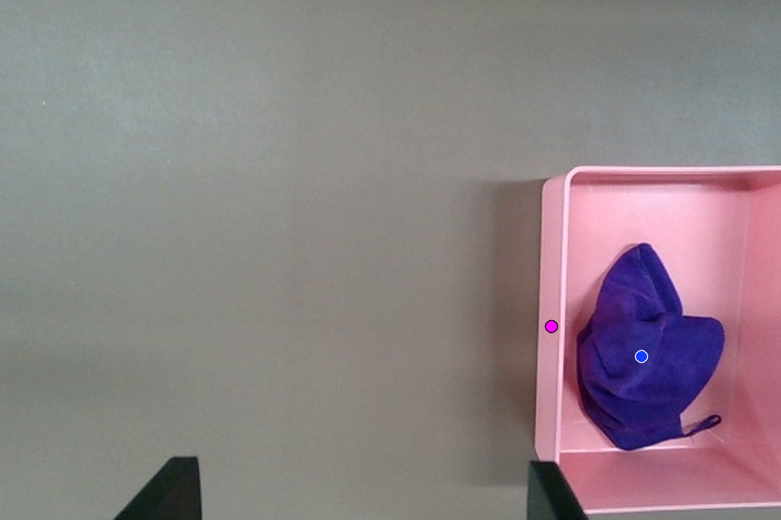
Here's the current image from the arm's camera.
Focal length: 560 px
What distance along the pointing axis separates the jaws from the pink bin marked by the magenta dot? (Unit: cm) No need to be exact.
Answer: 37 cm or so.
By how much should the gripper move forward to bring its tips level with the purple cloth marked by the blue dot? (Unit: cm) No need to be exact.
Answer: 37 cm in the pointing direction.
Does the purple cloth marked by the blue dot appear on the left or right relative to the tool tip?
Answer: Right, no doubt.
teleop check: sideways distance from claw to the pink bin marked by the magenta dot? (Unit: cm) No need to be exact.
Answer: About 15 cm to the right, I think.
